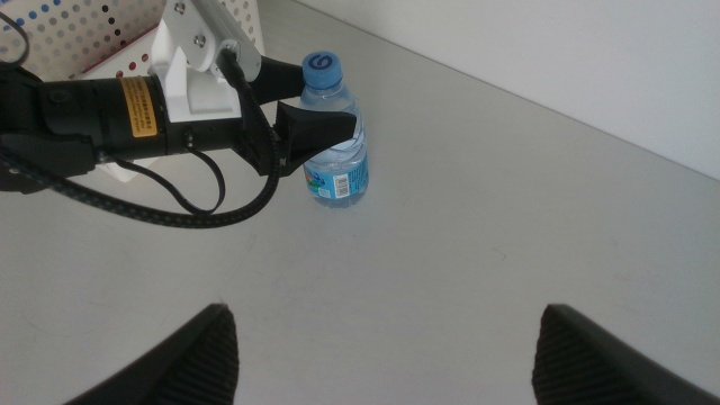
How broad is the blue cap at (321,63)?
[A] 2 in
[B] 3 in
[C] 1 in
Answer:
[C] 1 in
